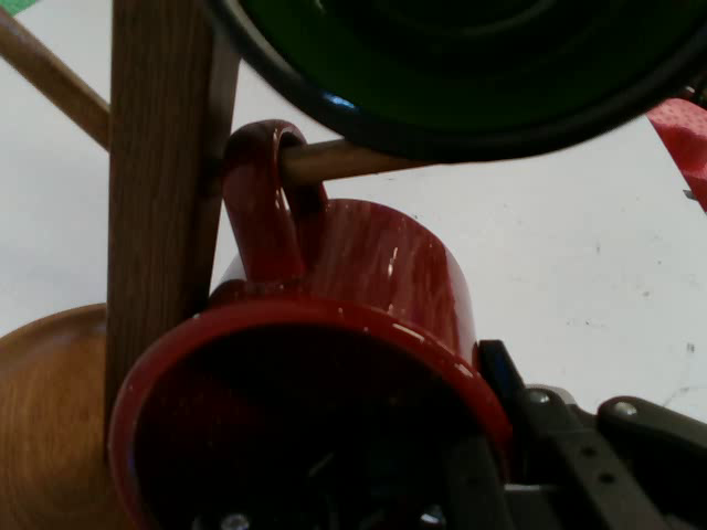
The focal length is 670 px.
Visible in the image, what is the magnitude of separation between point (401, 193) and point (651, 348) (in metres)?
0.188

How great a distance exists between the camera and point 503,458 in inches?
5.21

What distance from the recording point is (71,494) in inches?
8.83

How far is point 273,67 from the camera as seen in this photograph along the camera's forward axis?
0.372ft

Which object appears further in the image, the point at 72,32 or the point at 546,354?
the point at 72,32

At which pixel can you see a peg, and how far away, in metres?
(331, 159), 0.142 metres

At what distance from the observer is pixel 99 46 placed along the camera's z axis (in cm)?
55.2

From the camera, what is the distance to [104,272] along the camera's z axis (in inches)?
13.38

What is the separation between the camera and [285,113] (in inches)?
20.92

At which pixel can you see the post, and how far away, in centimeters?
(159,166), 15.0 centimeters

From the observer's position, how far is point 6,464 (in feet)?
0.746

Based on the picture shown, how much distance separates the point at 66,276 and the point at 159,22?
23.4 centimetres

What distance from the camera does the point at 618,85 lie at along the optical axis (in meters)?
0.098

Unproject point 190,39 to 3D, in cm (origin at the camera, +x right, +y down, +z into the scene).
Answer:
(-3.2, -4.4, 13.1)

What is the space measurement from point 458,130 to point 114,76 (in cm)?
7.5

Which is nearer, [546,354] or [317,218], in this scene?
[317,218]

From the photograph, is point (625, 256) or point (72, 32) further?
point (72, 32)

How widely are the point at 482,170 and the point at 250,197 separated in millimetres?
409

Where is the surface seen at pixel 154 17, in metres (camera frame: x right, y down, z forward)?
(-0.038, -0.047, 0.129)
